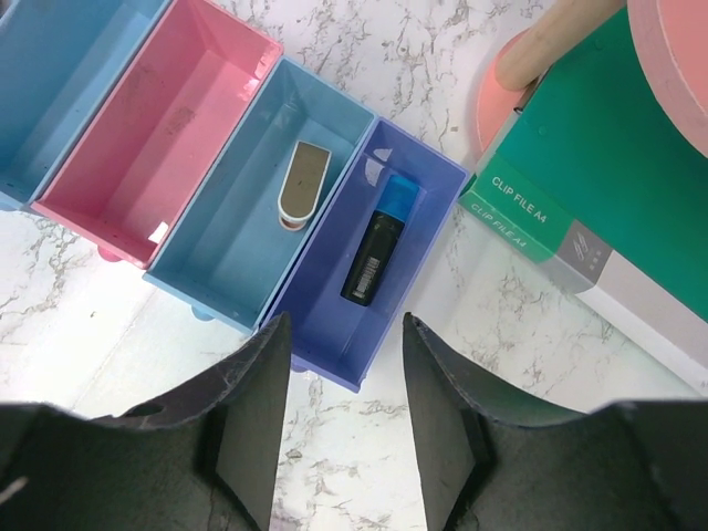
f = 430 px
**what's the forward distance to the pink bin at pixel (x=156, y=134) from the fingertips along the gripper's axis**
Approx. 21.2 cm.

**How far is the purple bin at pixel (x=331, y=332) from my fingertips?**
Approx. 20.0 cm.

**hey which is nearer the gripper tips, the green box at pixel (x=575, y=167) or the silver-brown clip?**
The silver-brown clip.

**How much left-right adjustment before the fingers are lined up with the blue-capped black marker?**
2.4 cm to the right.

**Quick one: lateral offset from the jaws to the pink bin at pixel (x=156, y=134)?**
14.7 cm to the left.

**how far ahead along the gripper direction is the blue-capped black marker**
Approx. 15.3 cm.

